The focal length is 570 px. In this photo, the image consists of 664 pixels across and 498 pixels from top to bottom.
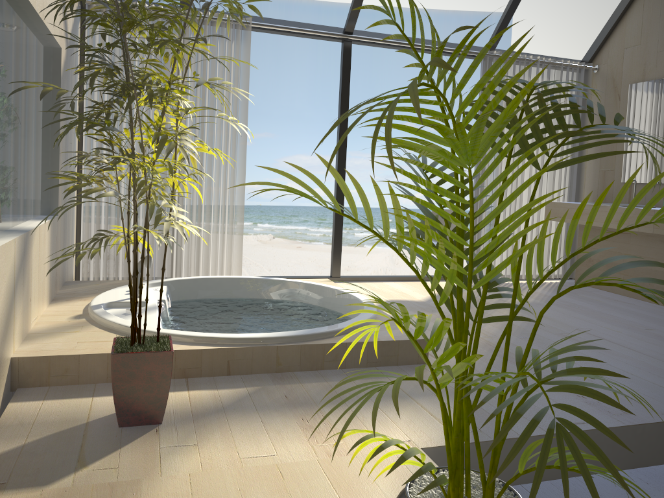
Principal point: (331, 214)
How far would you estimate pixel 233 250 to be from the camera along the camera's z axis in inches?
181

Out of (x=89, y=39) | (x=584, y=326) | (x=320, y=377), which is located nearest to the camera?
(x=320, y=377)

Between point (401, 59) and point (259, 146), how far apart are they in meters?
4.44

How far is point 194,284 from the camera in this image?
3.93m

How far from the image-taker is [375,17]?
50.0ft

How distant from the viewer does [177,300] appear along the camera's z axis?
3.85 m

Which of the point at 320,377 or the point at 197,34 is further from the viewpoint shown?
the point at 320,377

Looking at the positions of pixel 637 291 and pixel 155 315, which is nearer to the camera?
pixel 637 291

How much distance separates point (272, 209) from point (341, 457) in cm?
1347

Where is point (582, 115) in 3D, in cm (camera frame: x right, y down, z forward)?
(241, -96, 551)

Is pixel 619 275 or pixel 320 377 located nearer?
pixel 320 377

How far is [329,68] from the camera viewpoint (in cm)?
1519

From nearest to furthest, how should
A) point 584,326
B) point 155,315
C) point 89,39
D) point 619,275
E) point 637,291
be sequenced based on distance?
point 637,291
point 155,315
point 584,326
point 89,39
point 619,275

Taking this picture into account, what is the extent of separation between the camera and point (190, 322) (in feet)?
10.8

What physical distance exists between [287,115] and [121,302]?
40.5ft

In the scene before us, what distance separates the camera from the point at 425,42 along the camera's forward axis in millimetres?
5065

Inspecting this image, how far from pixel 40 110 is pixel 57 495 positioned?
6.86 ft

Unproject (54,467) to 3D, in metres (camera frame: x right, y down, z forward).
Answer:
(-0.81, 0.74, 1.67)

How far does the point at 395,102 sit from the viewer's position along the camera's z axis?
2.26 feet

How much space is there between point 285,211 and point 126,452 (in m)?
13.5

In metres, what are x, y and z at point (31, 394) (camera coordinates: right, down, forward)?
(-1.15, 0.69, 2.20)

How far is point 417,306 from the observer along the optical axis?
13.5 ft

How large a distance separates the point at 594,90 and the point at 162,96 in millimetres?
1294
